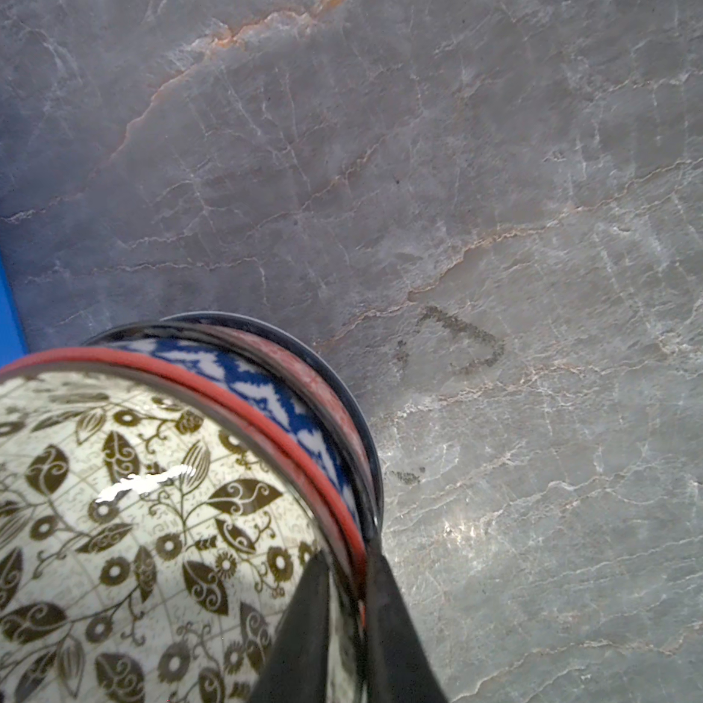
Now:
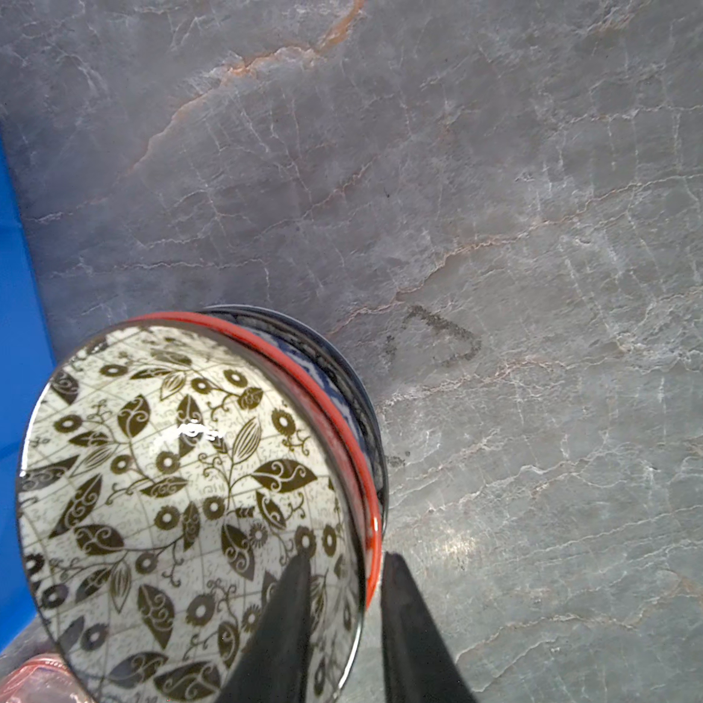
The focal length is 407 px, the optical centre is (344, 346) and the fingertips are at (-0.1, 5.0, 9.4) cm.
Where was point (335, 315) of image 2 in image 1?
[340, 319]
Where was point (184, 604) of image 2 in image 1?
[154, 661]
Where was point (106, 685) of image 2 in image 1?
out of view
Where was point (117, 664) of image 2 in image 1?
out of view
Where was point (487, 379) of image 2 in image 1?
[510, 387]
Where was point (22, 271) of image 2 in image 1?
out of view
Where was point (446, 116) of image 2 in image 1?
[464, 88]
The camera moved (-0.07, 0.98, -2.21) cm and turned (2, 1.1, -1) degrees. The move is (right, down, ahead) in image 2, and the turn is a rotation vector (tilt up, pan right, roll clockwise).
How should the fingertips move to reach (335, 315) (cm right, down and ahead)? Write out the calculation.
Match in image 1: (340, 319)
Lens distortion: small
Without the rotation = (340, 319) rotated by (-2, -1.1, 1) degrees = (333, 333)
Shift in y = 333 - 315 = 18 px
Pixels from centre = 333 - 346 = -13 px
Depth = (focal length × move down - pixels from centre × move ahead) / shift = (407 × 0.98 - (-13) × (-2.21)) / 18 = (398.86 - 28.73) / 18 = 370.13 / 18 = 20.6 cm
Right of the camera = (x - centre x) × depth / focal length = (335 - 344) × 20.6 / 407 = -0.5 cm
Down from the camera = (y - centre y) × depth / focal length = (315 - 346) × 20.6 / 407 = -1.6 cm
From the fingertips = (right, down, depth) - fingertips = (-0.5, -1.6, 20.6) - (-0.1, 5.0, 9.4) = (-0.4, -6.6, 11.2) cm
If I closed now, would that point be between the fingertips? no
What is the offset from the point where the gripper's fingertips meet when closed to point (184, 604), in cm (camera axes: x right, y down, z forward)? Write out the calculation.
Match in image 1: (154, 661)
Lens distortion: small
Without the rotation = (154, 661) rotated by (-2, -1.1, 1) degrees = (133, 684)
Shift in y = 684 - 604 = 80 px
Pixels from centre = 684 - 346 = 338 px
Depth = (focal length × move down - pixels from centre × move ahead) / shift = (407 × 0.98 - 338 × (-2.21)) / 80 = (398.86 - (-746.98)) / 80 = 1145.84 / 80 = 14.3 cm
Right of the camera ≈ -5.7 cm
Down from the camera ≈ 8.5 cm
From the fingertips = (right, down, depth) - fingertips = (-5.7, 8.5, 14.3) - (-0.1, 5.0, 9.4) = (-5.6, 3.5, 4.9) cm
If I closed now, would that point be between the fingertips? no
